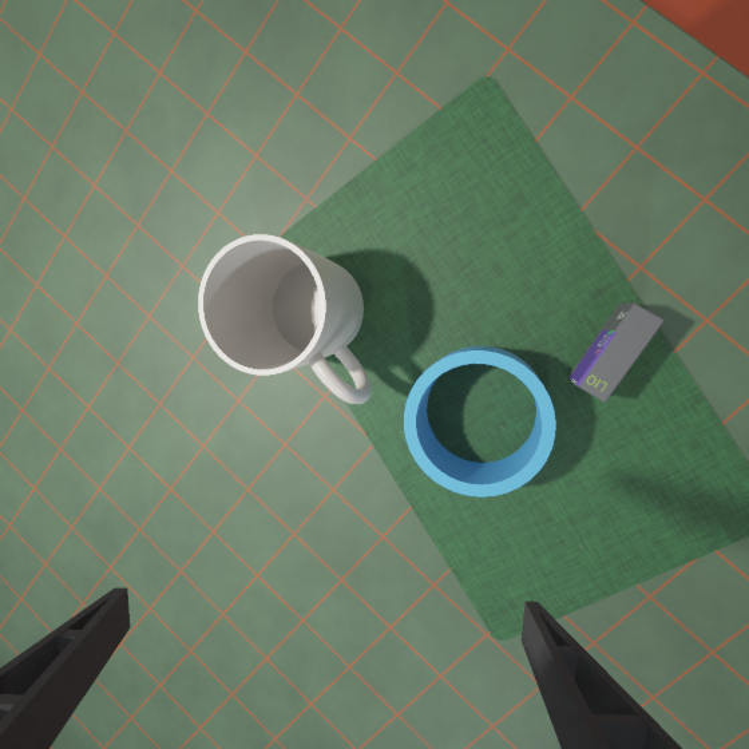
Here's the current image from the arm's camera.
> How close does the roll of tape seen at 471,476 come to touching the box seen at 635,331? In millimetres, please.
Approximately 17mm
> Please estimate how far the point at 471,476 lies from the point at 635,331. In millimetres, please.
Approximately 132mm
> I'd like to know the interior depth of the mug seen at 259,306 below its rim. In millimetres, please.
Approximately 85mm
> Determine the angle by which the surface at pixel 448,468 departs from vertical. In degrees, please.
Approximately 1°
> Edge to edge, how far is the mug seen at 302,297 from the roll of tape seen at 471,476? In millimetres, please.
Approximately 24mm
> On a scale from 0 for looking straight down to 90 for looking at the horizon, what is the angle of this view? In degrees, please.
Approximately 16°
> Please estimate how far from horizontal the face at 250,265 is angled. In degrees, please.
Approximately 88°
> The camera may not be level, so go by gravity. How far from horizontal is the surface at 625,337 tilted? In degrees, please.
Approximately 0°
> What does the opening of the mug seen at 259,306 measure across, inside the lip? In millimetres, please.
Approximately 73mm
